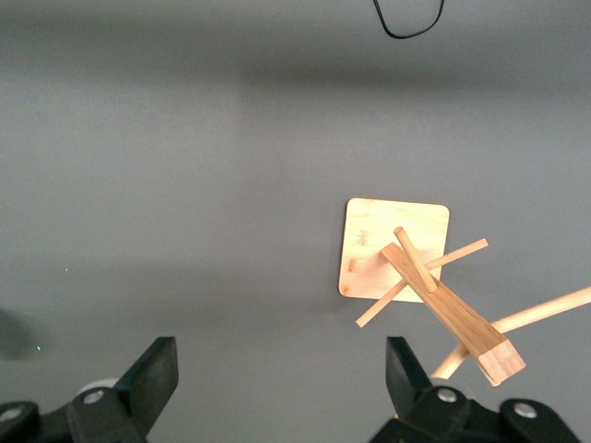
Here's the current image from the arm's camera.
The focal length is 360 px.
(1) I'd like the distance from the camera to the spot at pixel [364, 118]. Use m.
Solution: about 0.556 m
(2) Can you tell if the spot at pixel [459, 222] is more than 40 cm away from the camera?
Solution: yes
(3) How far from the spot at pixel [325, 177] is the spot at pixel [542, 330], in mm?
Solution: about 450 mm
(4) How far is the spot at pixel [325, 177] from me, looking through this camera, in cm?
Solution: about 56.9 cm
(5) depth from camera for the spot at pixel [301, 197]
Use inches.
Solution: about 22.6 in
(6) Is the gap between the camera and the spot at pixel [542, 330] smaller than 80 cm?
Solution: yes
